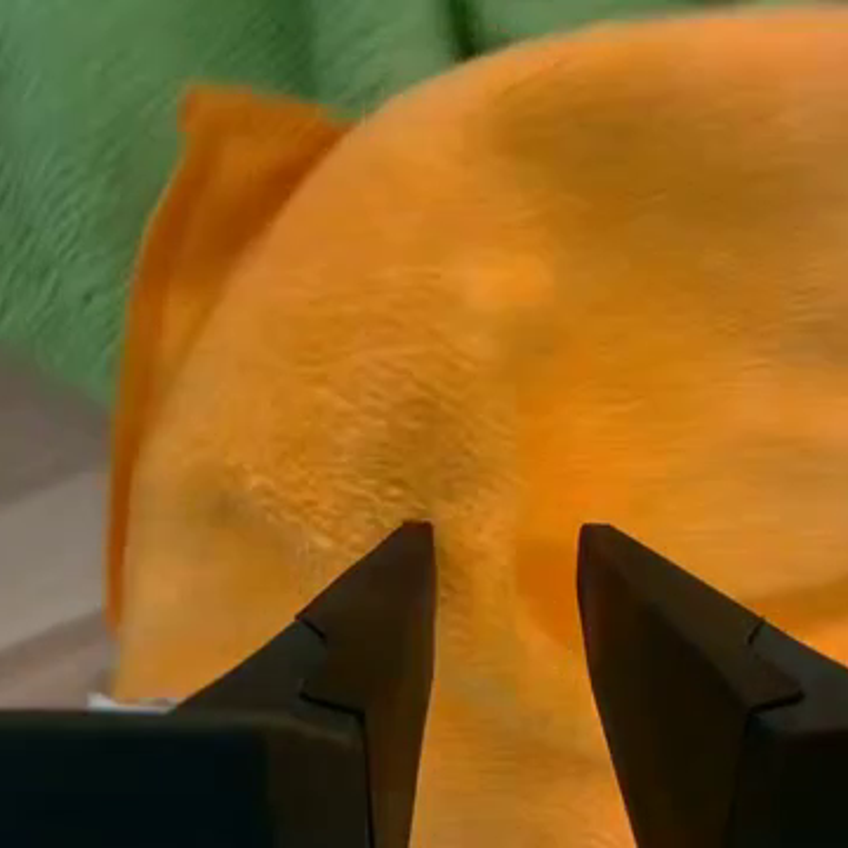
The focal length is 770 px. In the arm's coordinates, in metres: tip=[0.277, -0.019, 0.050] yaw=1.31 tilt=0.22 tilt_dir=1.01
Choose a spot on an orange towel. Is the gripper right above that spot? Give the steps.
Orange towel: pixel (719, 286)
Going straight down, the gripper lands at: (517, 564)
Gap right in the picture ≈ 0.033 m
Gap up in the picture ≈ 0.037 m
Picture right, in the arm's axes = (cos(yaw), sin(yaw)) = (cos(1.31), sin(1.31)) = (0.258, 0.966)
Picture up, in the arm's axes = (-sin(yaw), cos(yaw)) = (-0.966, 0.258)
Move = gap right × picture right + gap up × picture up = 0.033 × (0.258, 0.966) + 0.037 × (-0.966, 0.258) = (-0.027, 0.041) m
Goal = tip + move = (0.277, -0.019) + (-0.027, 0.041) = (0.250, 0.022) m
Distance to move = √((-0.027)² + 0.041²) = 0.049 m
Lined up (within 0.02 m)? 0.049 ≥ 0.02, so no
